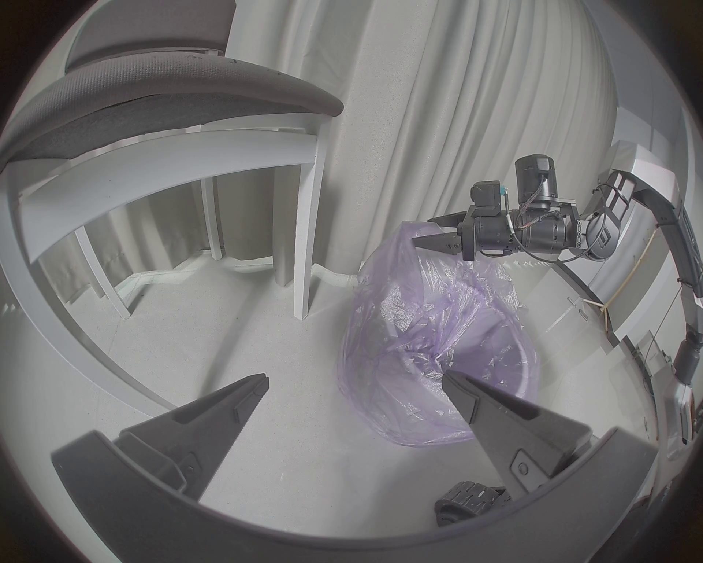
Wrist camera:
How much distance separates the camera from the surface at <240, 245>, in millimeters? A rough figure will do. 508 millimetres
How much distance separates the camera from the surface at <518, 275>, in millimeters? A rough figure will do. 989 millimetres
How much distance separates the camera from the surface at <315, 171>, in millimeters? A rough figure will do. 247 millimetres
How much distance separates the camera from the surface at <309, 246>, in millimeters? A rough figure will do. 333 millimetres
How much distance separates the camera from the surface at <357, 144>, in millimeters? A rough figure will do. 378 millimetres
